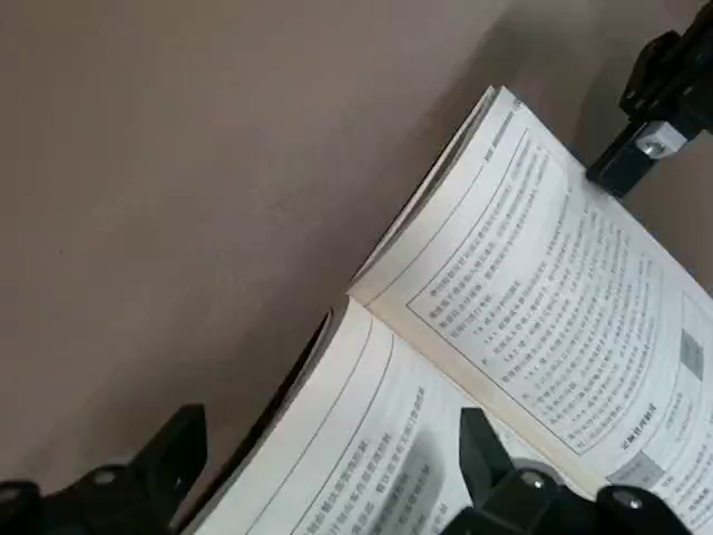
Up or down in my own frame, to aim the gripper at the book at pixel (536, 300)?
It's up.

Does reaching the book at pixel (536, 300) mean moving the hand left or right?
I'm going with right.

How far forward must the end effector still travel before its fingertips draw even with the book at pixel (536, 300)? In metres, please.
Around 0.050 m forward.

